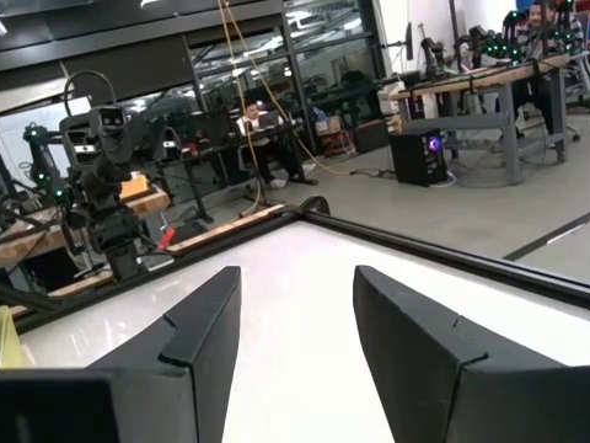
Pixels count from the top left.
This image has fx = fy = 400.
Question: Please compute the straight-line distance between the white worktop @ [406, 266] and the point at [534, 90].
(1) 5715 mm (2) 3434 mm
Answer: 2

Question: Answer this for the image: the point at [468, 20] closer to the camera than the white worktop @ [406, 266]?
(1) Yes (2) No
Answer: 2

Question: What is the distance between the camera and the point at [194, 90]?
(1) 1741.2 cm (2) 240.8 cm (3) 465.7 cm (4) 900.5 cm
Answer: 3

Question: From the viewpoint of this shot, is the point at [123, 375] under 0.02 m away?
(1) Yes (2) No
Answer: 2

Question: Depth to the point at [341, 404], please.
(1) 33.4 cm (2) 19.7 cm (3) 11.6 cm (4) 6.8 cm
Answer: 1

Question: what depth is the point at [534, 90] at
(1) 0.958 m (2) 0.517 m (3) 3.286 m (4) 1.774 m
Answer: 3

